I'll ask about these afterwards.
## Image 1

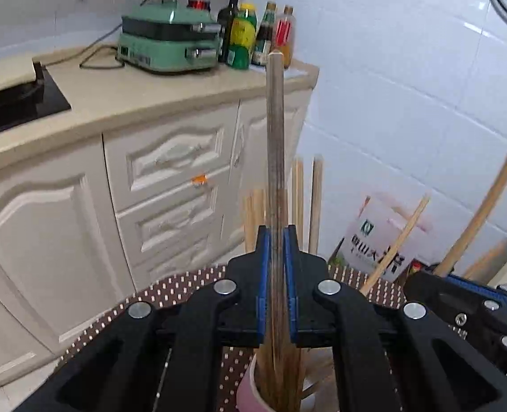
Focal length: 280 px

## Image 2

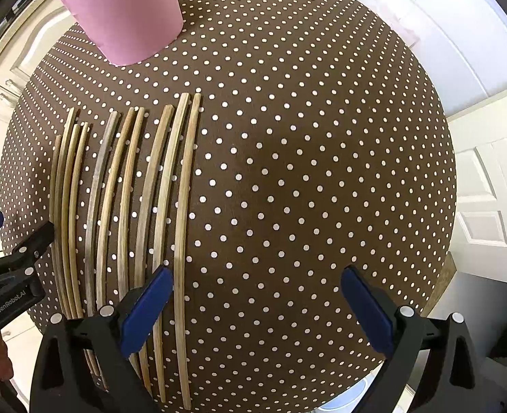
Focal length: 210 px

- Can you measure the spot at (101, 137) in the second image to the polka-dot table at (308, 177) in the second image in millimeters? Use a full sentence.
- Measured in 3D, the distance from the spot at (101, 137) in the second image to the polka-dot table at (308, 177) in the second image is 177 millimetres.
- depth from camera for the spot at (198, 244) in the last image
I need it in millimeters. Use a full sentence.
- Along the camera's viewing axis, the spot at (198, 244) in the last image is 143 millimetres out.
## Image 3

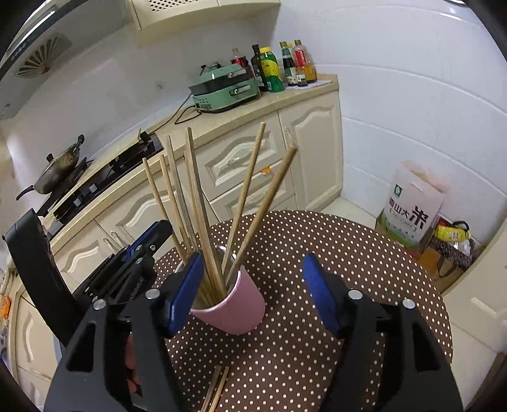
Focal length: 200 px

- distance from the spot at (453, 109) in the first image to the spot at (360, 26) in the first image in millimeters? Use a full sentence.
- The estimated distance from the spot at (360, 26) in the first image to the spot at (453, 109) in the first image is 425 millimetres.
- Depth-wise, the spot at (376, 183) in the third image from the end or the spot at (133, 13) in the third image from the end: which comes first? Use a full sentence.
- Looking at the spot at (376, 183) in the third image from the end and the spot at (133, 13) in the third image from the end, what sits nearer the lens is the spot at (133, 13) in the third image from the end.
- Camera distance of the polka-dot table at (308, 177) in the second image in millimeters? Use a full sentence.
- The depth of the polka-dot table at (308, 177) in the second image is 150 millimetres.
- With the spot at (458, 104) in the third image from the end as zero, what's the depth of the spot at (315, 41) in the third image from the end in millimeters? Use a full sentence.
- Behind the spot at (458, 104) in the third image from the end, at a greater camera distance, sits the spot at (315, 41) in the third image from the end, by 228 millimetres.
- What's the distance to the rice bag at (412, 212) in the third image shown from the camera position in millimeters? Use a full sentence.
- Measured from the camera, the rice bag at (412, 212) in the third image shown is 592 millimetres away.
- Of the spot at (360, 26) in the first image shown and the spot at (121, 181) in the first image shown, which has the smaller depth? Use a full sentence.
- Between the spot at (360, 26) in the first image shown and the spot at (121, 181) in the first image shown, the one more in the foreground is the spot at (121, 181) in the first image shown.
